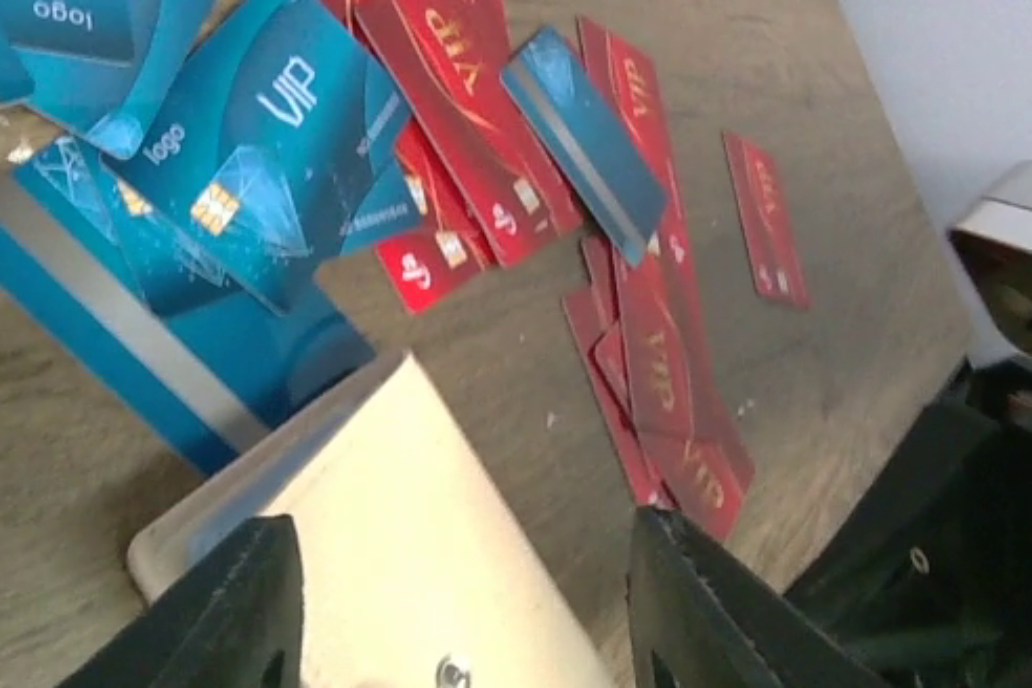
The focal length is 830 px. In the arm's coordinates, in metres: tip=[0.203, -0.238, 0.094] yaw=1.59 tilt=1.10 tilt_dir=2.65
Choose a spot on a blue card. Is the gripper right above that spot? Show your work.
Blue card: pixel (571, 118)
Spot straight below the gripper: (144, 602)
Error right in the picture ≈ 0.130 m
Error up in the picture ≈ 0.171 m
Picture right, in the arm's axes = (cos(yaw), sin(yaw)) = (cos(1.59), sin(1.59)) = (-0.019, 1.000)
Picture up, in the arm's axes = (-sin(yaw), cos(yaw)) = (-1.000, -0.019)
Move = error right * picture right + error up * picture up = 0.130 * (-0.019, 1.000) + 0.171 * (-1.000, -0.019) = (-0.173, 0.127) m
New position = tip + move = (0.203, -0.238) + (-0.173, 0.127) = (0.030, -0.111) m
Distance to move = sqrt((-0.173)^2 + 0.127^2) = 0.215 m
Lined up (within 0.02 m)? 0.215 >= 0.02, so no
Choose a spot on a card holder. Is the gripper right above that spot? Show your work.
Card holder: pixel (445, 645)
Spot straight below the gripper: (144, 602)
Error right in the picture ≈ 0.053 m
Error up in the picture ≈ -0.006 m
Picture right, in the arm's axes = (cos(yaw), sin(yaw)) = (cos(1.59), sin(1.59)) = (-0.019, 1.000)
Picture up, in the arm's axes = (-sin(yaw), cos(yaw)) = (-1.000, -0.019)
Move = error right * picture right + error up * picture up = 0.053 * (-0.019, 1.000) + (-0.006) * (-1.000, -0.019) = (0.005, 0.053) m
New position = tip + move = (0.203, -0.238) + (0.005, 0.053) = (0.208, -0.185) m
Distance to move = sqrt(0.005^2 + 0.053^2) = 0.053 m
Lined up (within 0.02 m)? 0.053 >= 0.02, so no
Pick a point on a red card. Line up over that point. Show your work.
Red card: pixel (772, 250)
Spot straight below the gripper: (144, 602)
Error right in the picture ≈ 0.285 m
Error up in the picture ≈ 0.172 m
Picture right, in the arm's axes = (cos(yaw), sin(yaw)) = (cos(1.59), sin(1.59)) = (-0.019, 1.000)
Picture up, in the arm's axes = (-sin(yaw), cos(yaw)) = (-1.000, -0.019)
Move = error right * picture right + error up * picture up = 0.285 * (-0.019, 1.000) + 0.172 * (-1.000, -0.019) = (-0.177, 0.282) m
New position = tip + move = (0.203, -0.238) + (-0.177, 0.282) = (0.026, 0.044) m
Distance to move = sqrt((-0.177)^2 + 0.282^2) = 0.333 m
Lined up to begin with (within 0.02 m)? 0.333 >= 0.02, so no
